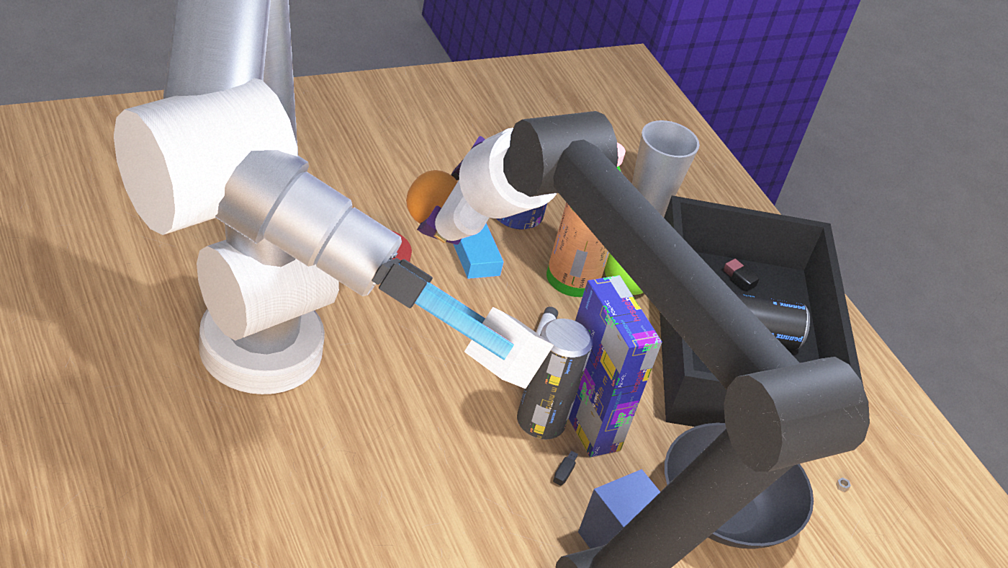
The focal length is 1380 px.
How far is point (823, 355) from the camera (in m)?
1.596
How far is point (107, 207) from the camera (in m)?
1.574
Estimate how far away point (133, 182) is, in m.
1.064
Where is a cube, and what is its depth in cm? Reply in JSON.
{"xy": [519, 355], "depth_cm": 105.2}
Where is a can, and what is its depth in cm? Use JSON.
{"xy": [555, 380], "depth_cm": 137.5}
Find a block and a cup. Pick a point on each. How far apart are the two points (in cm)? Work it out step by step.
Block: at (479, 255), depth: about 159.7 cm
Cup: at (663, 161), depth: about 166.2 cm
Offset across the image: about 24.8 cm
Depth offset = 166.2 - 159.7 = 6.5 cm
Total distance = sqrt(offset across the image^2 + depth offset^2) = sqrt(24.8^2 + 6.5^2) = 25.6 cm
